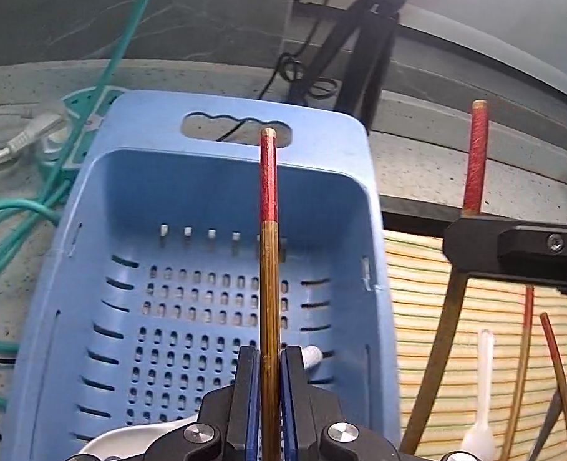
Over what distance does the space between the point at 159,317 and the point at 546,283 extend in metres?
0.222

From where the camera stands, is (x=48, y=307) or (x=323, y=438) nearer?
(x=323, y=438)

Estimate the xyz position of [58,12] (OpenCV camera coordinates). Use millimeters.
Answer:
(-214, -217, 282)

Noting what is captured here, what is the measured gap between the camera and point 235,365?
9.20 inches

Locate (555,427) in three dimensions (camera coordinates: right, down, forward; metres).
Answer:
(0.218, 0.149, 0.216)

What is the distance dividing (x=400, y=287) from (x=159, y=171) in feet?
0.589

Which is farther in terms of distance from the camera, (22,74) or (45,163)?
(22,74)

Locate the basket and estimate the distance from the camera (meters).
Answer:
[214,193], 0.250 meters

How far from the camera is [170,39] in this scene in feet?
1.073

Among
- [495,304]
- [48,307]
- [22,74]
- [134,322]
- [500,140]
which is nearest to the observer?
[48,307]

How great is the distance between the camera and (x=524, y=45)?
366 millimetres

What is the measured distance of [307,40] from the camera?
1.095 feet

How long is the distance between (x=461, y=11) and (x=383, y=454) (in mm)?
439

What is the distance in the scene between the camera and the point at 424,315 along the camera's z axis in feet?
0.813

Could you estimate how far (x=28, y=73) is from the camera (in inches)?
12.65

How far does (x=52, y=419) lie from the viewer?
152 mm

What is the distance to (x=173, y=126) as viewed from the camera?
0.781 ft

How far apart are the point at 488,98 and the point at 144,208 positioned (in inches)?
15.00
